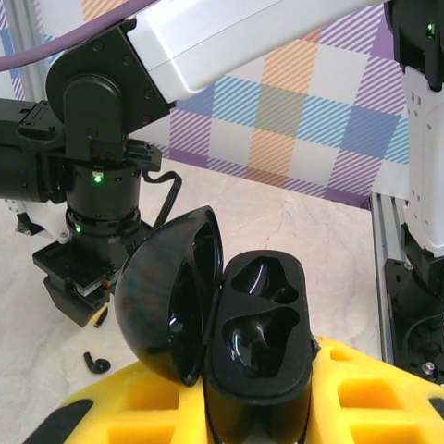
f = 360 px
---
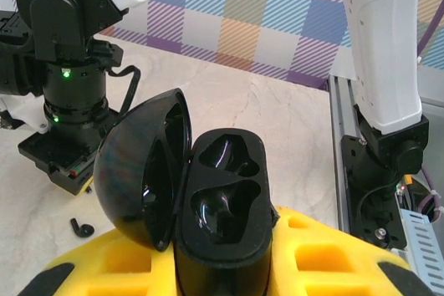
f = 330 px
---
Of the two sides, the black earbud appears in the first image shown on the left.
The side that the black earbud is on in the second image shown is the left.
